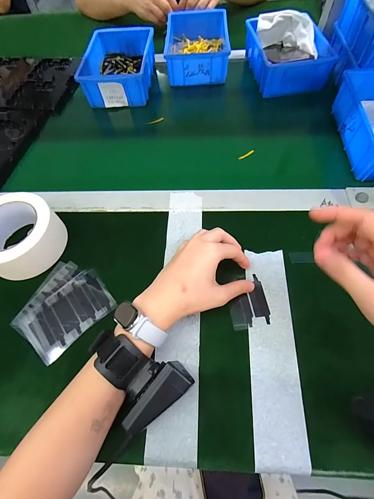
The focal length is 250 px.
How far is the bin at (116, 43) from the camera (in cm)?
56.0
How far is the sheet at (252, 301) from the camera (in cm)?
31.0
